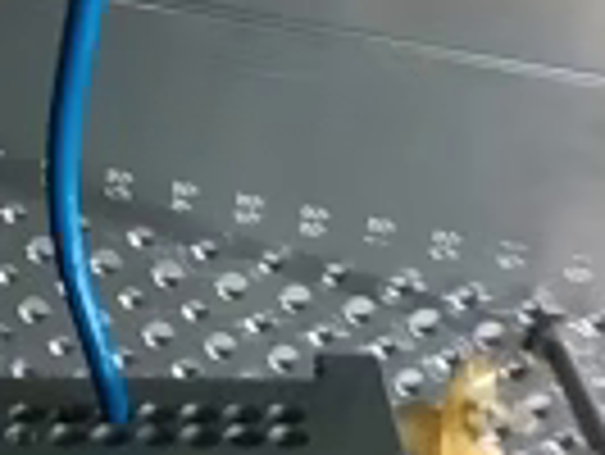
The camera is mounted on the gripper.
Operator: From the spot at pixel (575, 75), how far is the grey connector @ (143, 420) (m)?
Robot: 0.303 m.
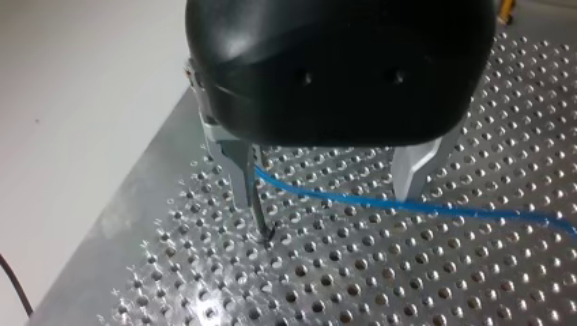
Operator: From the spot at pixel (230, 264), how far is the thin post @ (260, 222) (m)?
Robot: 0.040 m.
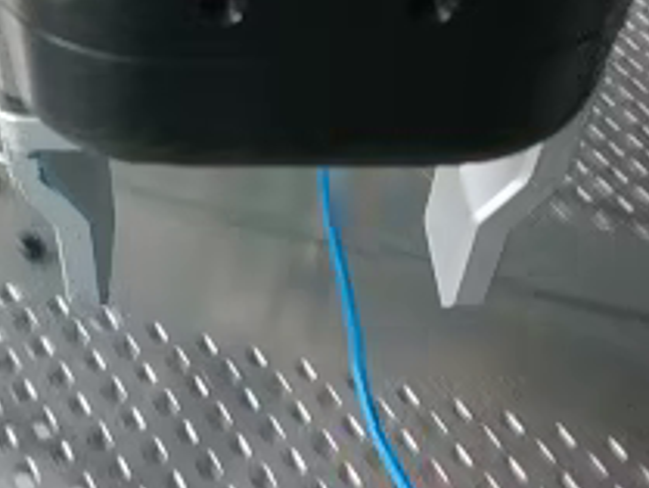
Operator: From the spot at pixel (554, 253), how far is the spot at pixel (582, 278) (m)?
Robot: 0.017 m.
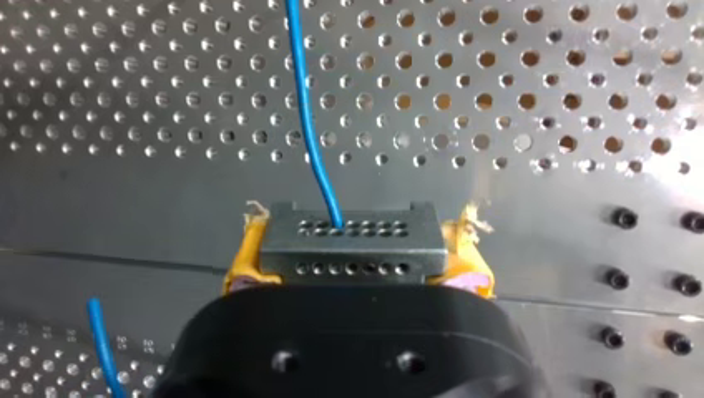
Operator: From the spot at pixel (176, 191), how far is the spot at pixel (220, 173) (m)?
Robot: 0.031 m.
